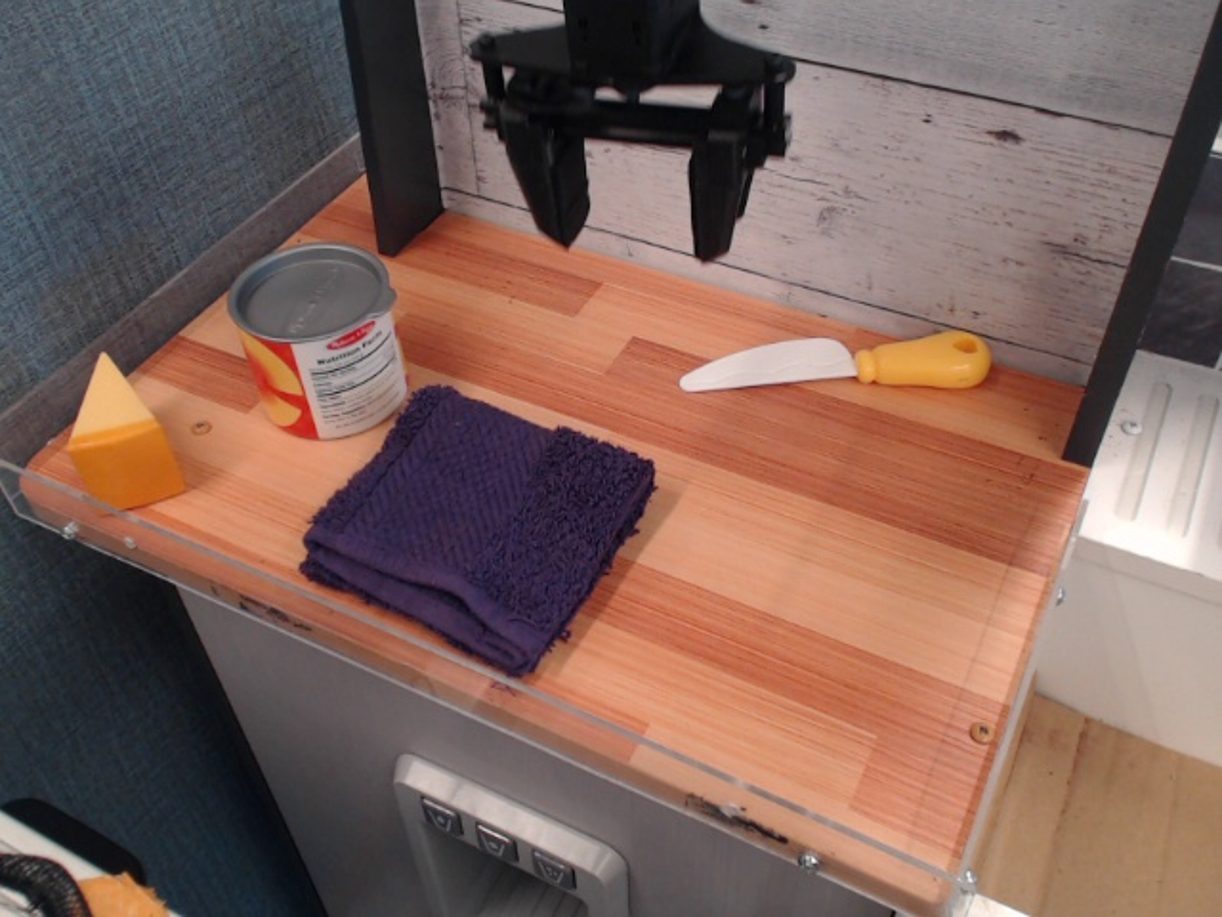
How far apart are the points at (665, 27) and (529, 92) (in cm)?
5.1
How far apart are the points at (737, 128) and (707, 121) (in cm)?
1.4
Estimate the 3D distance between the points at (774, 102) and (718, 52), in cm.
2.3
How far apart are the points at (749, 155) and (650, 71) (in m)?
0.043
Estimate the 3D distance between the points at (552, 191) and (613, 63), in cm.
5.4
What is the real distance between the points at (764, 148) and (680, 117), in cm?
2.8
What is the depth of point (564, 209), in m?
0.398
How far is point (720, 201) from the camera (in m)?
0.368
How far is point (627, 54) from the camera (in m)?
0.341
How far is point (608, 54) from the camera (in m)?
0.343
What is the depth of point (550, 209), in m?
0.392
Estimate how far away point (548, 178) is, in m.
0.381
